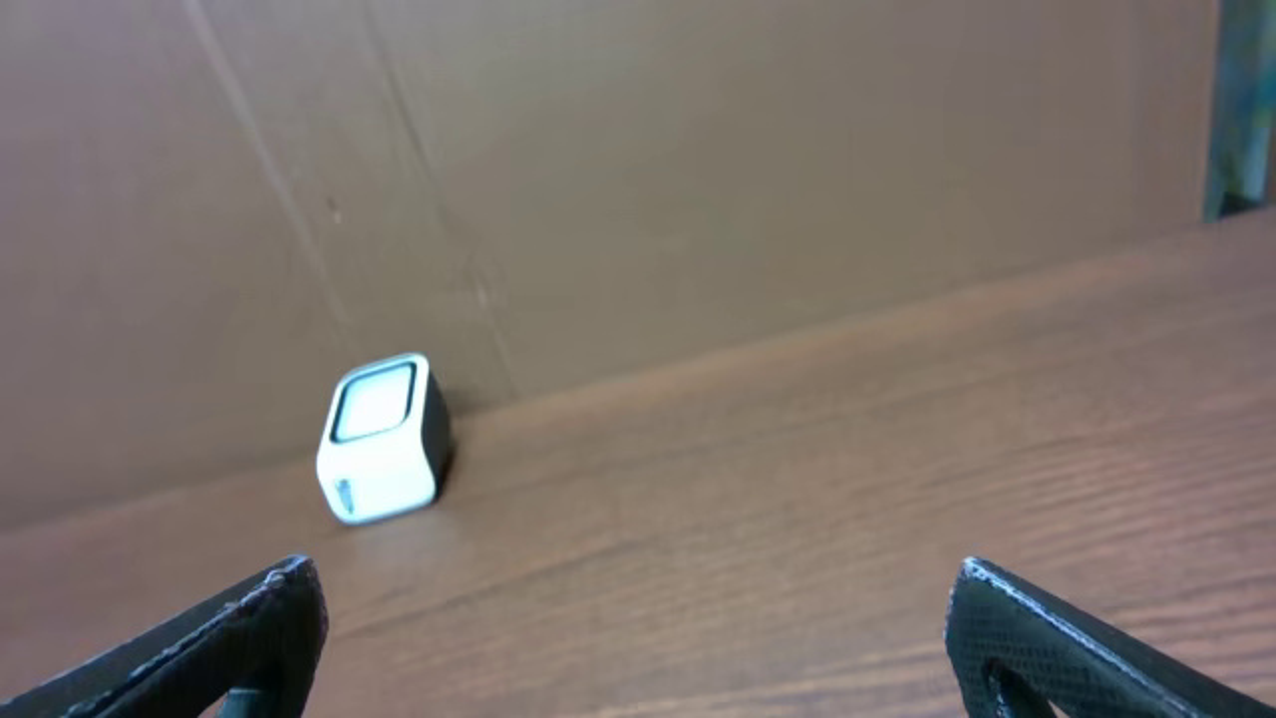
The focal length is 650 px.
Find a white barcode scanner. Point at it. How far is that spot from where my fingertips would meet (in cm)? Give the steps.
Where the fingertips would meet: at (630, 593), depth ≈ 9.5 cm
White barcode scanner: at (387, 431), depth ≈ 52.1 cm
Ahead = object depth − fingertip depth = 52.1 − 9.5 = 42.6 cm
Right of the fingertips ≈ -19.7 cm
Down from the fingertips ≈ 2.6 cm
Straight-line distance = √(ahead² + right² + down²) = √(42.6² + (-19.7)² + 2.6²) = 47.0 cm
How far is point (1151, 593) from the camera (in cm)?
28.1
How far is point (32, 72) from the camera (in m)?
0.562
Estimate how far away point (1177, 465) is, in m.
0.342
